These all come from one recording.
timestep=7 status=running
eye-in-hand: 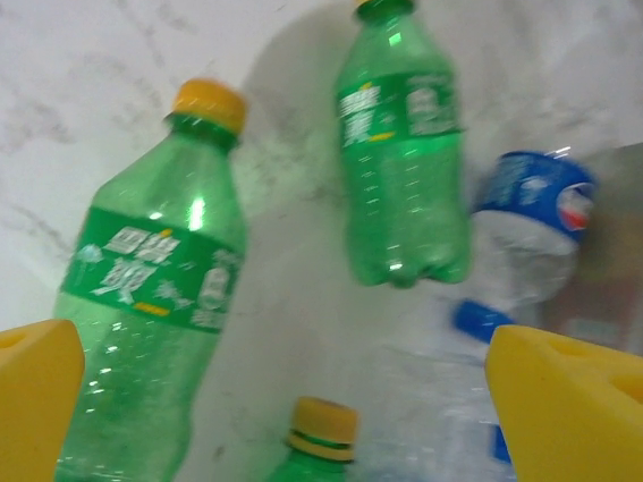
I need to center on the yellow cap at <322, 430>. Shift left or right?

Right

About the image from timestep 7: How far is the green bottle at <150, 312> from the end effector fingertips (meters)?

Around 0.063 m

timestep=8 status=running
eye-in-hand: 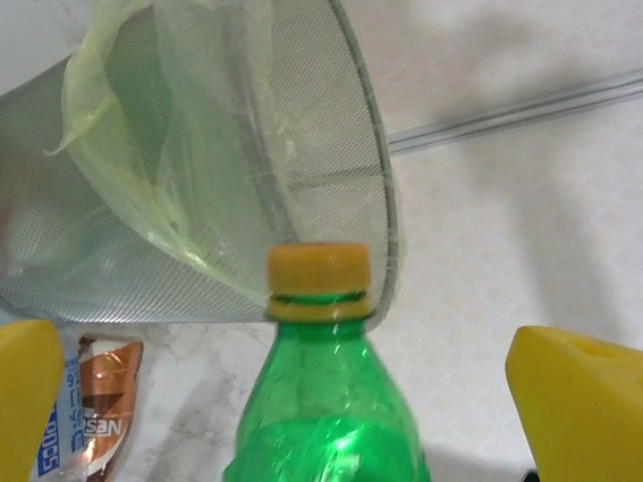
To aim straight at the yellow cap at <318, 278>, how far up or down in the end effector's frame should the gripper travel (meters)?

Up by 0.002 m

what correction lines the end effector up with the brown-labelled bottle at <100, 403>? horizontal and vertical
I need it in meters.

Left by 0.149 m and down by 0.241 m

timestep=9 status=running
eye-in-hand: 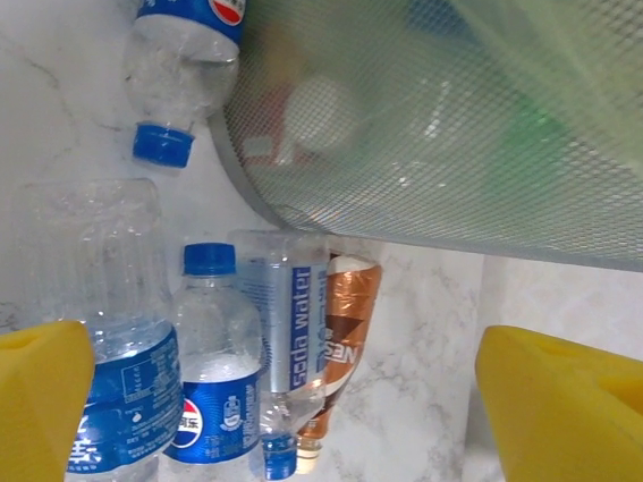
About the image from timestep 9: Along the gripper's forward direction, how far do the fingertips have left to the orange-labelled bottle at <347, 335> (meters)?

Around 0.164 m

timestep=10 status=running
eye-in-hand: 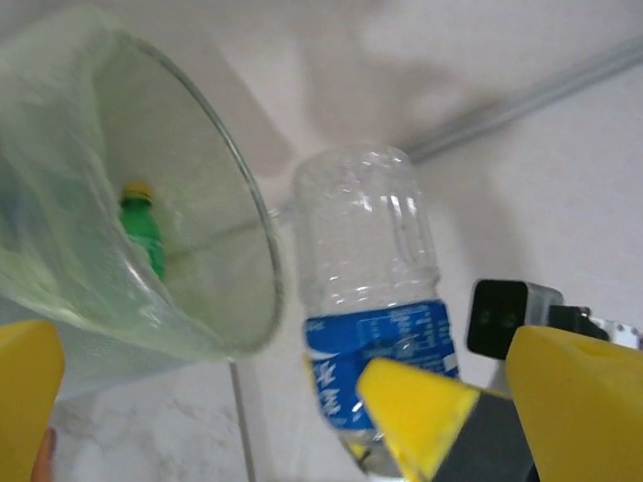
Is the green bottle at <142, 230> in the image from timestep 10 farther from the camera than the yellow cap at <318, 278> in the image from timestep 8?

Yes

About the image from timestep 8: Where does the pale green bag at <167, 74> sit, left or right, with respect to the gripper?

Left

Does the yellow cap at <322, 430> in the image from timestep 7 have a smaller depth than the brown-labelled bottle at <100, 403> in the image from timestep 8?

Yes

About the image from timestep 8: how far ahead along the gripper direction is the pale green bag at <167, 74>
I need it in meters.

Around 0.105 m

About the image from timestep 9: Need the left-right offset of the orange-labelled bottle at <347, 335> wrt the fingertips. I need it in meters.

Right by 0.044 m

